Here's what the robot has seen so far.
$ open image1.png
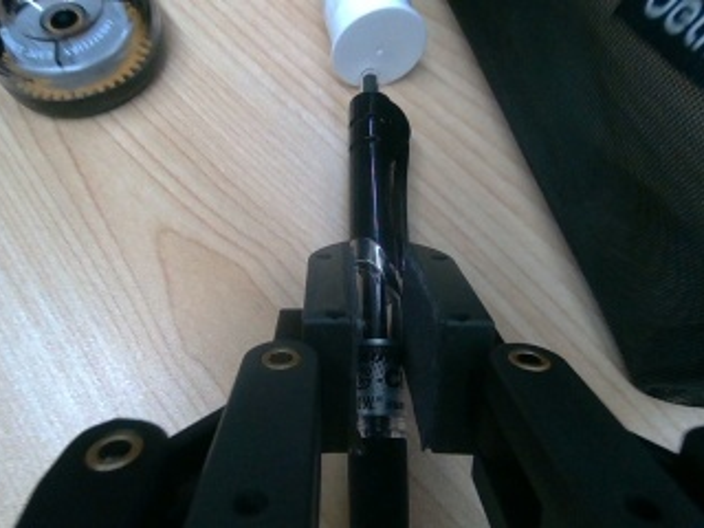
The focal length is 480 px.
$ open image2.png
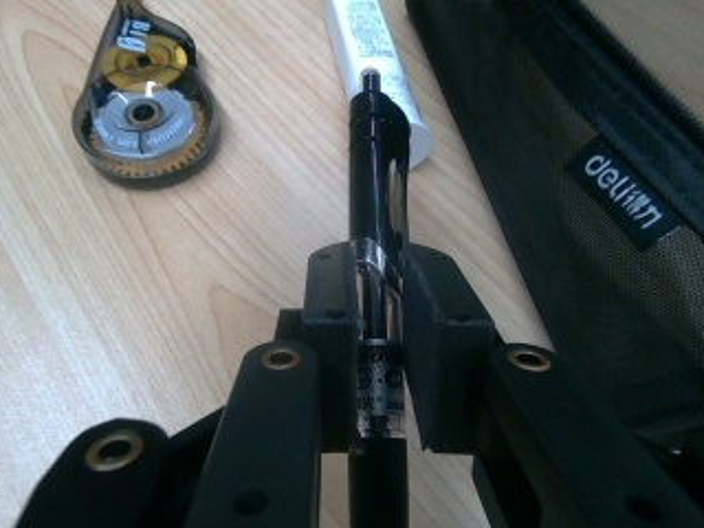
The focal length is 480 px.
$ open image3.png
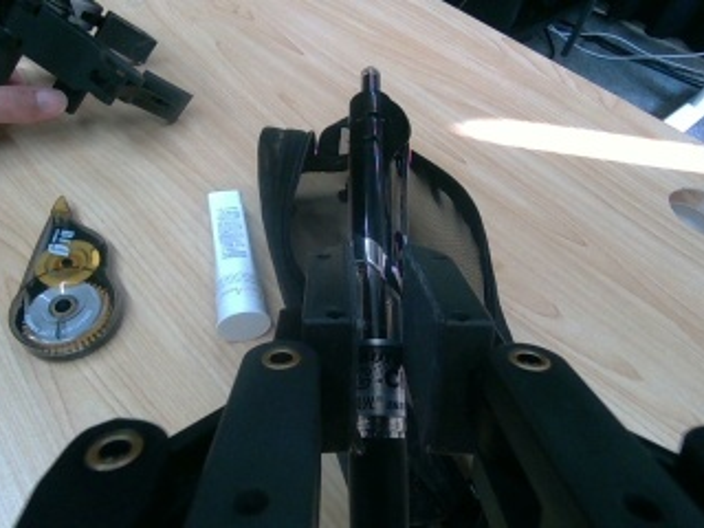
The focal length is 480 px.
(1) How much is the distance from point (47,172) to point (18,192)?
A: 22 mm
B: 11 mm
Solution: A
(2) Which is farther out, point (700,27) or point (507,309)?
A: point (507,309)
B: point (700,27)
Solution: B
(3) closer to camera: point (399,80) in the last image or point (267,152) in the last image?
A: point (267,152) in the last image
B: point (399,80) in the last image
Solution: A
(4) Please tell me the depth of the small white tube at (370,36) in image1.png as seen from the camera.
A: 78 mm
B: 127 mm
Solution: B
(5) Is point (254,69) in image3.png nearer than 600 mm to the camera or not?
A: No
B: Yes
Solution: B
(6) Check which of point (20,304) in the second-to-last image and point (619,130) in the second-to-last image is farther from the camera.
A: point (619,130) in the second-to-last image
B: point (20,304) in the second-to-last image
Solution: B
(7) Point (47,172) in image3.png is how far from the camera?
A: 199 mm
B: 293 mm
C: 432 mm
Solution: B
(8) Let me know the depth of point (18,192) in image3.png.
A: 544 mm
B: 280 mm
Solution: B
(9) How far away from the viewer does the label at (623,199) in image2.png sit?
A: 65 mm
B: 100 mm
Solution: B
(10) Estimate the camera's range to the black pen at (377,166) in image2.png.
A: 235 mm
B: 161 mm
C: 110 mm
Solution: C
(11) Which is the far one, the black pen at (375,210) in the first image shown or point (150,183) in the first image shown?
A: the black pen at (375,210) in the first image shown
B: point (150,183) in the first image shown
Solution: B
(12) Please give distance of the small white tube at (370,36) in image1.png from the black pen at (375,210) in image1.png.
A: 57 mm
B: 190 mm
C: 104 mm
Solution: A
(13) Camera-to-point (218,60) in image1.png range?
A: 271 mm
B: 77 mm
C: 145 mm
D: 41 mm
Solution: C
